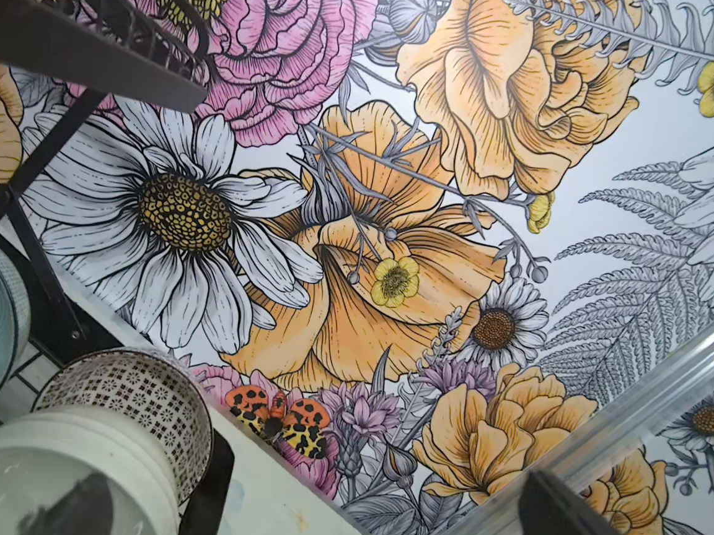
Q1. Estimate how far pixel 523,160 lies from pixel 217,495 in the physical scene. [cm] Format: JSON
A1. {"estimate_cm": 44.0}

Q2. Of pixel 217,495 and pixel 510,270, which sits deeper in the scene? Format: JSON
A2. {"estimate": "pixel 510,270"}

Q3. Give the range difference of pixel 380,506 relative to pixel 473,135. [cm] Format: JSON
A3. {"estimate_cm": 12.7}

Q4. Kindly provide the distance between pixel 380,506 and pixel 387,363. [cm] Format: JSON
A4. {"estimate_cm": 21.1}

Q5. I'm wondering how far pixel 473,135 is from pixel 410,69. [cm] Format: JSON
A5. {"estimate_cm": 9.9}

